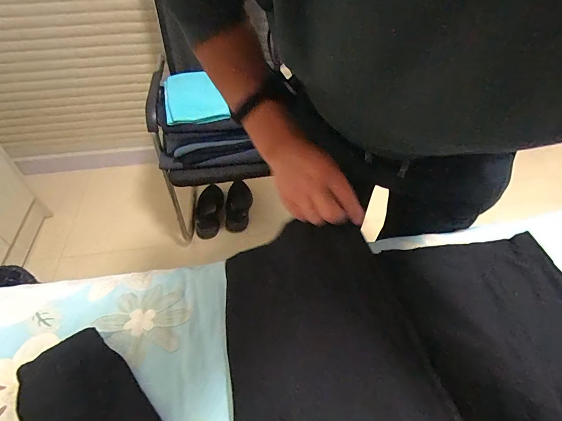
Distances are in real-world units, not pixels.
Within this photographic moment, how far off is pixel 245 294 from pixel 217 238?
882 mm

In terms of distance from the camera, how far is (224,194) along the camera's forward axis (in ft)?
4.846

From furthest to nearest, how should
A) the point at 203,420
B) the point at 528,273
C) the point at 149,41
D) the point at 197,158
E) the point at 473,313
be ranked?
the point at 149,41 > the point at 197,158 > the point at 528,273 > the point at 473,313 > the point at 203,420

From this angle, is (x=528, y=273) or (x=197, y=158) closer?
(x=528, y=273)

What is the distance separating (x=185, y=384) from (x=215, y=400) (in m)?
0.053

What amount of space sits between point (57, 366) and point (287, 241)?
0.385m

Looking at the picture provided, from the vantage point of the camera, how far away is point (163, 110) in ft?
3.362

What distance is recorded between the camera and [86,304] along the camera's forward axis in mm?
590

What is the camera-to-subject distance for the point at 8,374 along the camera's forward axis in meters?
0.500

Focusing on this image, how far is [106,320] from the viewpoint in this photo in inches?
21.99

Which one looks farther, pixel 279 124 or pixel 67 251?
pixel 67 251

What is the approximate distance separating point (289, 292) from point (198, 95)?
753 mm

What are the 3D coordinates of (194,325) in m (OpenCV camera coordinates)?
(-0.146, 0.194, 0.555)

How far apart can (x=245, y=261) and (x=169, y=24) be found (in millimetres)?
996

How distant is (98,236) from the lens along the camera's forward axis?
62.23 inches

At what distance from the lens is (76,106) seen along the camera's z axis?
177.4 centimetres

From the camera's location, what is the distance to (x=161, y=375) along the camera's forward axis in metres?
0.500

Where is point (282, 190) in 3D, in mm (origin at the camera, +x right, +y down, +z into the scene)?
(2, -29, 480)

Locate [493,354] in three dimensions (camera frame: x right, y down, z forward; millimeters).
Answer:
(316, 216, 492)

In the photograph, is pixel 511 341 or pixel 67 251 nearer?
pixel 511 341

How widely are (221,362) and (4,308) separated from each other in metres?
0.409

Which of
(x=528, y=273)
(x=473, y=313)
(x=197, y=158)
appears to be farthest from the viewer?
(x=197, y=158)

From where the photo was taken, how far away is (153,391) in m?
0.485
